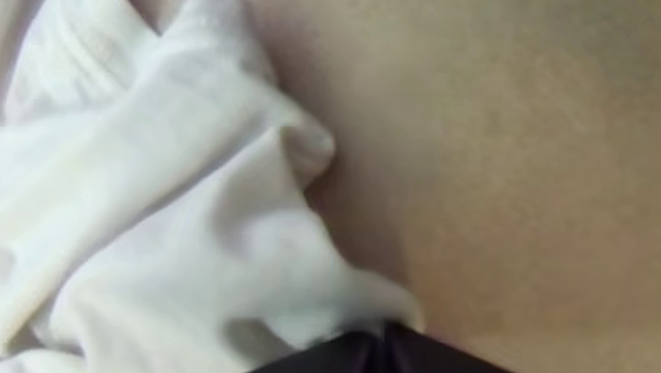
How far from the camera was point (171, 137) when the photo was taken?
0.425 ft

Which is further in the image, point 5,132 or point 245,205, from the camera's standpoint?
point 5,132

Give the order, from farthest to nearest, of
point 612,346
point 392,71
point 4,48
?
1. point 4,48
2. point 392,71
3. point 612,346

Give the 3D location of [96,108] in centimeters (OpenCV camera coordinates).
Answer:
(-6.2, -2.0, 14.3)

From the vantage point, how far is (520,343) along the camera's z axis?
4.61 inches

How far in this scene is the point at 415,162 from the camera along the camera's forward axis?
0.129 metres

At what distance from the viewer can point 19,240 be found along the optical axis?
0.464 feet

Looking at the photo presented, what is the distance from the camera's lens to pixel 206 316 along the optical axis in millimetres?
119

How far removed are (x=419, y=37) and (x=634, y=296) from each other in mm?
78

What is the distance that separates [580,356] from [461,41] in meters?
0.077

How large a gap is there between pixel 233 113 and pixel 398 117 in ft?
0.123

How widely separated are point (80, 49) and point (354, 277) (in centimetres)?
9.9

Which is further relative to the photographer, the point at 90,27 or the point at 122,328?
the point at 90,27

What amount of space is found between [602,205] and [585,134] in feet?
0.054

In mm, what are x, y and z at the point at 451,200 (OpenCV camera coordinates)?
(26, 3, 126)

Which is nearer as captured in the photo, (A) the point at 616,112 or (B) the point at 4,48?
(A) the point at 616,112

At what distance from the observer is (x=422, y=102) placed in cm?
13.1

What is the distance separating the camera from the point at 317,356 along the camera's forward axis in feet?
0.271

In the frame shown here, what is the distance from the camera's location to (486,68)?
0.422ft

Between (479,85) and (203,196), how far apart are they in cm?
6.7

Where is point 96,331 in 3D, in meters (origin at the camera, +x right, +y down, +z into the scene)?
(-0.056, 0.034, 0.127)

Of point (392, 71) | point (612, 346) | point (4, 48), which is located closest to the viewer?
point (612, 346)

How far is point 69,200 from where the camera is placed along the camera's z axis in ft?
0.448
